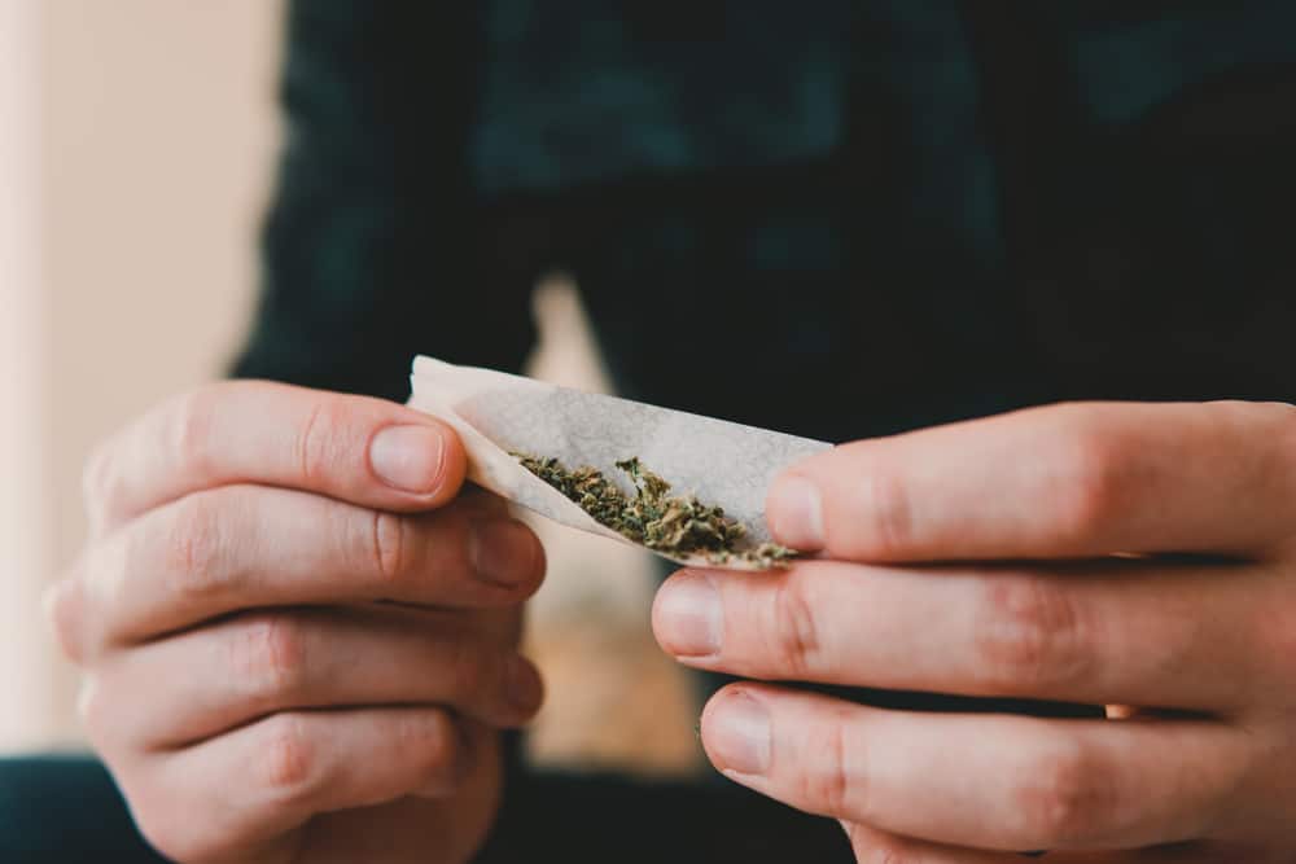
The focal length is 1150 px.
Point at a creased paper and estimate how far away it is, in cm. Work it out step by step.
Location: (600, 446)
Endpoints: (410, 403), (830, 446)
Apparent span = sqrt((830 - 410)**2 + (446 - 403)**2) = 422 px
Physical span ~ 6.3 cm
Distance from the camera = focal length * physical span / apparent span = 1150 * 6.3 / 422 = 17.2 cm
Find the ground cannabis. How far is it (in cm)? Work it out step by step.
Location: (656, 513)
Endpoints: (513, 456), (786, 560)
Apparent span = sqrt((786 - 513)**2 + (560 - 456)**2) = 292 px
Physical span ~ 4.2 cm
Distance from the camera = focal length * physical span / apparent span = 1150 * 4.2 / 292 = 16.5 cm
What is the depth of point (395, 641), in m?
0.19
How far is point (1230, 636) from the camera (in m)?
0.15
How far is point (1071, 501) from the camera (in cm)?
13.8
